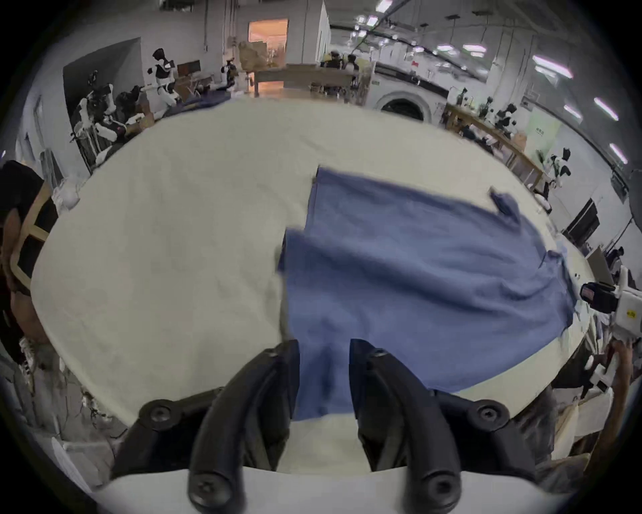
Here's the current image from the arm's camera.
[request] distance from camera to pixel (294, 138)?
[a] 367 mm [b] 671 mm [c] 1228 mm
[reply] a
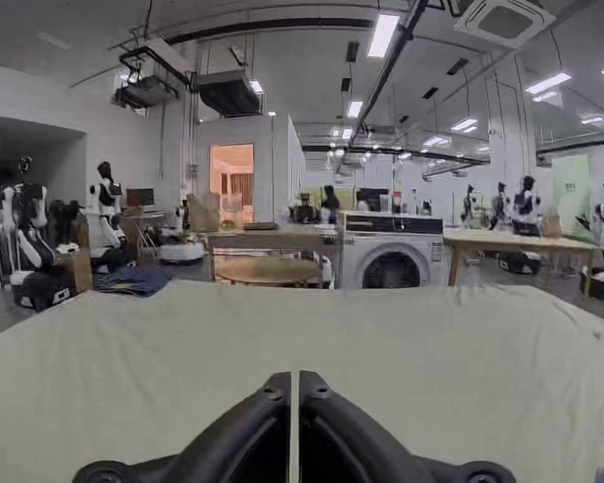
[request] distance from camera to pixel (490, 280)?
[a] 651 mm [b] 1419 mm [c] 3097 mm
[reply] c
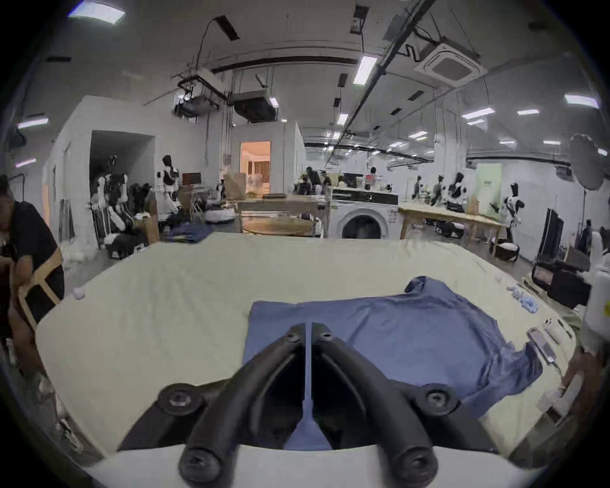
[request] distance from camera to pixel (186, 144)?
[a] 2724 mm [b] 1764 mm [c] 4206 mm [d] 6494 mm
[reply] c
